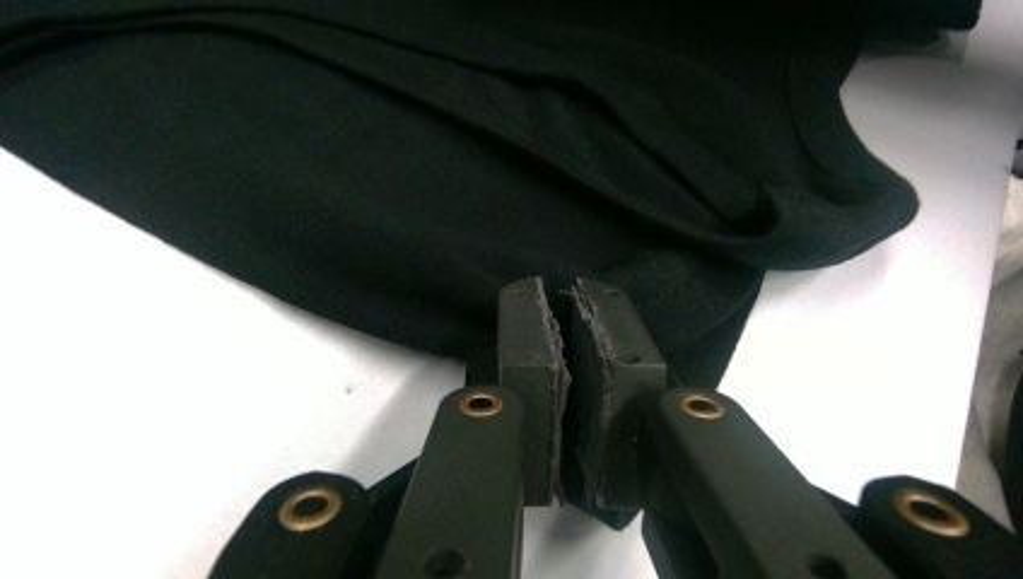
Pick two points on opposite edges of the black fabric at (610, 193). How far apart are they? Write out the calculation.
Physical size ~ 21.1 cm
Endpoints: (83, 193), (913, 193)
Size in pixels = 913 - 83 = 830 px
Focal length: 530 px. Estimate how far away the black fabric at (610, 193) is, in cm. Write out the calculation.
Depth = focal length * physical size / size in pixels = 530 * 21.1 / 830 = 13.5 cm
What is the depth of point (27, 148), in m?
0.137
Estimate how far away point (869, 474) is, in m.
0.121
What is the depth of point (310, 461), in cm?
10.9
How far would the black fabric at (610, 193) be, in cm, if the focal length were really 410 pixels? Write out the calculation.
Depth = focal length * physical size / size in pixels = 410 * 21.1 / 830 = 10.4 cm
